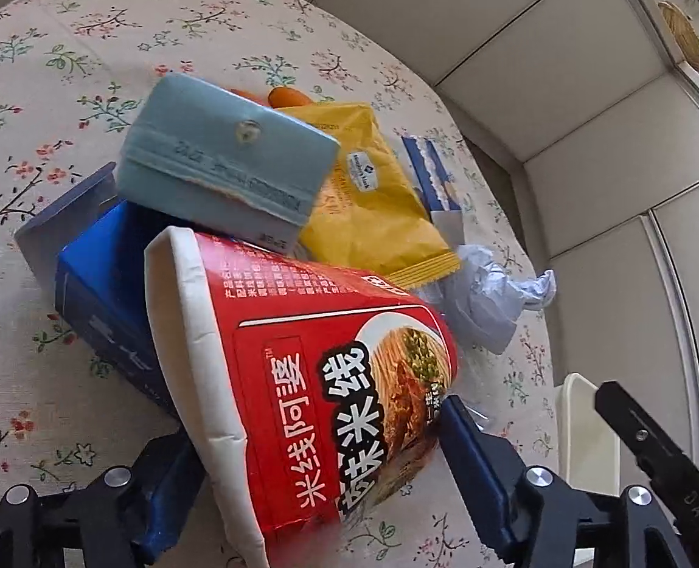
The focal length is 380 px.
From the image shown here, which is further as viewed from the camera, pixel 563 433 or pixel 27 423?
pixel 563 433

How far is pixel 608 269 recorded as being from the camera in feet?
2.426

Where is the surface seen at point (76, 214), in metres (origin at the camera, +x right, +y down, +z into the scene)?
(-0.095, -0.026, 0.104)

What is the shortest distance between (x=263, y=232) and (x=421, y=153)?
0.533 ft

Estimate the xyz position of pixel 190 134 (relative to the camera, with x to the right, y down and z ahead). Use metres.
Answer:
(-0.035, -0.034, 0.074)

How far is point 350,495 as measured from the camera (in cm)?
8.7

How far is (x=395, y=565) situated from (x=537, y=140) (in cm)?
118.4

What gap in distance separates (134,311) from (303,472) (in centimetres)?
6.4

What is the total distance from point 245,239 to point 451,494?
0.677ft

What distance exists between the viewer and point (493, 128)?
101.0 cm

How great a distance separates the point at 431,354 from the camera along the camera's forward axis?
0.373 feet

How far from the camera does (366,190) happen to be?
186 mm

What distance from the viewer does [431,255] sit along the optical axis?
17.5cm

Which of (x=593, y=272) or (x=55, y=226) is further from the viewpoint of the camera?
(x=593, y=272)

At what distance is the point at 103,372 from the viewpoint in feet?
0.414

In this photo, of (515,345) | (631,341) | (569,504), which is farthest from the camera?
(631,341)

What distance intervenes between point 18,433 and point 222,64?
0.252m

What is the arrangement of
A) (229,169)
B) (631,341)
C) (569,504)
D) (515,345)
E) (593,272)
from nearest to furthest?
1. (569,504)
2. (229,169)
3. (515,345)
4. (631,341)
5. (593,272)

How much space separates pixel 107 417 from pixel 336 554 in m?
0.127

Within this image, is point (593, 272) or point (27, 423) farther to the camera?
point (593, 272)

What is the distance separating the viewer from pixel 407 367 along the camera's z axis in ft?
0.342

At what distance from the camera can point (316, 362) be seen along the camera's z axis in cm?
8.4

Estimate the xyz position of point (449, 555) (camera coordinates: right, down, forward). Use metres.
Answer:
(0.067, 0.172, 0.188)
